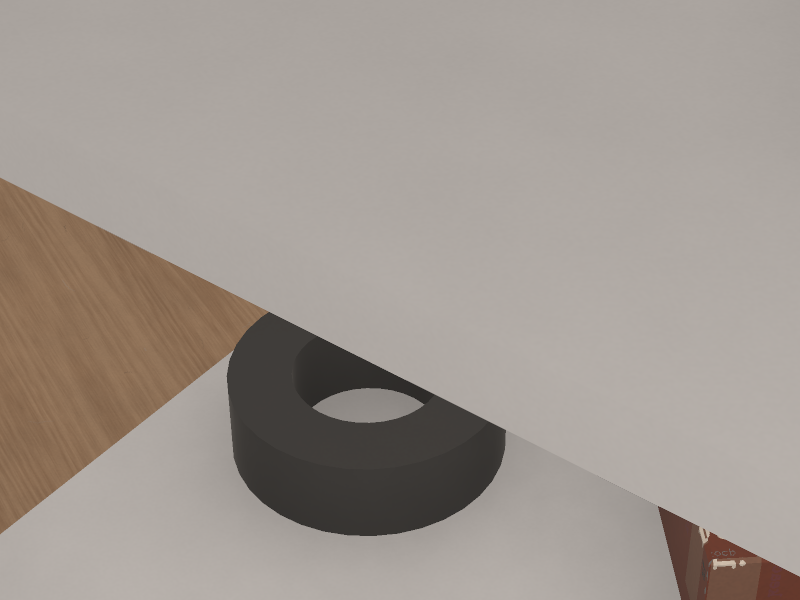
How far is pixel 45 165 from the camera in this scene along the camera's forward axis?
266 millimetres

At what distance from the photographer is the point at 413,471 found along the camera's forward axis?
38.3 cm

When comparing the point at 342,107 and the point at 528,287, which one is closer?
the point at 528,287

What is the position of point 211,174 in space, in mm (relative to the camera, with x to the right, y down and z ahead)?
(-25, -17, 253)

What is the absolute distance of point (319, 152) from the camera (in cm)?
25.7

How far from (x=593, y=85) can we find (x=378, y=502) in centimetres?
14.1

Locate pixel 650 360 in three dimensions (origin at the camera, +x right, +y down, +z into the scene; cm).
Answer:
(2.9, 0.7, 22.3)

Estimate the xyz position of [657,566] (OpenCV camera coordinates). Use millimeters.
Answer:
(52, 54, 386)

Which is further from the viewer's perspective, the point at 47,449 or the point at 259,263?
the point at 47,449

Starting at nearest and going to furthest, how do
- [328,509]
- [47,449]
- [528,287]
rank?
[528,287] → [328,509] → [47,449]

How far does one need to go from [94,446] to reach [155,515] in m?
0.24

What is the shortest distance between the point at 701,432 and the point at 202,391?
0.23 m

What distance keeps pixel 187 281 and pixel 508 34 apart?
0.43m

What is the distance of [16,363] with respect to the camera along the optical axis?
0.67m

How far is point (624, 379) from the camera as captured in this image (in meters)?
0.22

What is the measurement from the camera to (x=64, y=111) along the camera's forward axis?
0.27 metres

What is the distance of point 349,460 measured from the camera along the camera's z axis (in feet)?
1.26

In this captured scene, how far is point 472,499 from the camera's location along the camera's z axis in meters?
0.40

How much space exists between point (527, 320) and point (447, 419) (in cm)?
16.5

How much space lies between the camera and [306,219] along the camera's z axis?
245 millimetres

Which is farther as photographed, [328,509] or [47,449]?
[47,449]

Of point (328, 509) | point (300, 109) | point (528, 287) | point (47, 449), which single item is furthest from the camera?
point (47, 449)

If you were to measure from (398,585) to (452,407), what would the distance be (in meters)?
0.04
